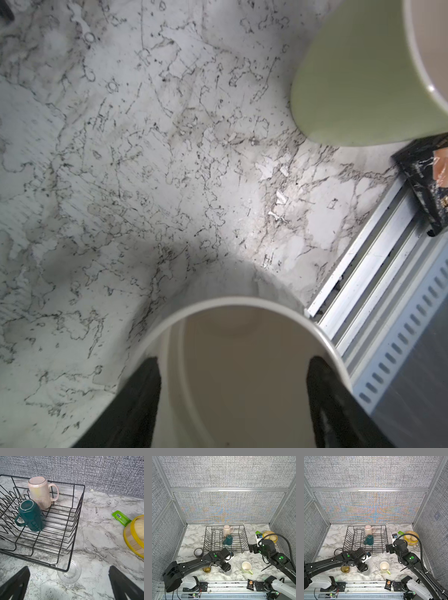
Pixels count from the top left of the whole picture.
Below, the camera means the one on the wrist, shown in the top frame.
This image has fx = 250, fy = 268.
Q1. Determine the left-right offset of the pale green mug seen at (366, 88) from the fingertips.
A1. 59 mm right.

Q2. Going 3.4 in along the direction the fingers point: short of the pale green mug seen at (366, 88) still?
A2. Nope.

